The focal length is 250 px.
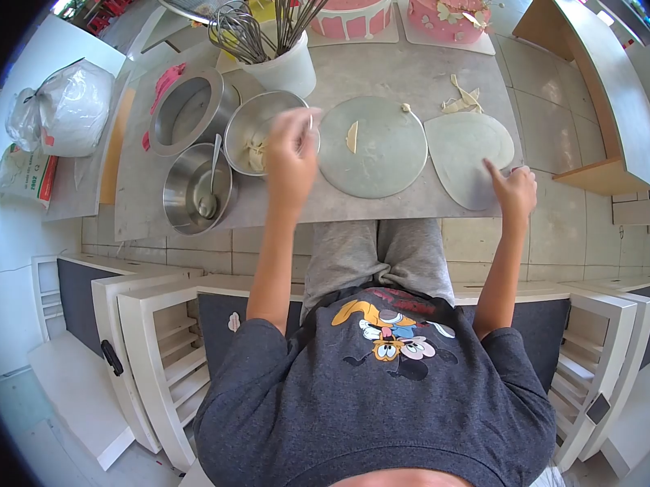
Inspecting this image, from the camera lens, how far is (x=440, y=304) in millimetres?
359

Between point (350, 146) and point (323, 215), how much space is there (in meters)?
0.127

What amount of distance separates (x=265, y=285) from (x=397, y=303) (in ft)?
0.659

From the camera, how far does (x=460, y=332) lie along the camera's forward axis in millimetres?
284

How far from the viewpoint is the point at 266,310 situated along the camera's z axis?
1.121ft

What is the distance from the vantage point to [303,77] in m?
0.361

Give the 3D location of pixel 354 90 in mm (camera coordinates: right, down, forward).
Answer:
(50, -287, 402)

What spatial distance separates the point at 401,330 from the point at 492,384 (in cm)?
13.7

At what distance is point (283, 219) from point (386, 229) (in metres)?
0.261

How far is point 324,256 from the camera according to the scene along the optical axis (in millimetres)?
463

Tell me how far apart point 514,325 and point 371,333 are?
1.801ft

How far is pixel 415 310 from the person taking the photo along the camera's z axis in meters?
0.361

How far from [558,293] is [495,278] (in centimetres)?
57.6

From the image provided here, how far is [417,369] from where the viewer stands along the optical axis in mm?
203

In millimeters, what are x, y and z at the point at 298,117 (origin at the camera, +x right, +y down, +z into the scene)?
(-32, -145, 261)

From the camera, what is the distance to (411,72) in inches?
14.83

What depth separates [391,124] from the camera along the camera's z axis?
388mm

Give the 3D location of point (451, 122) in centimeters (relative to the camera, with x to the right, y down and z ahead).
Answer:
(22.0, -21.9, 36.7)
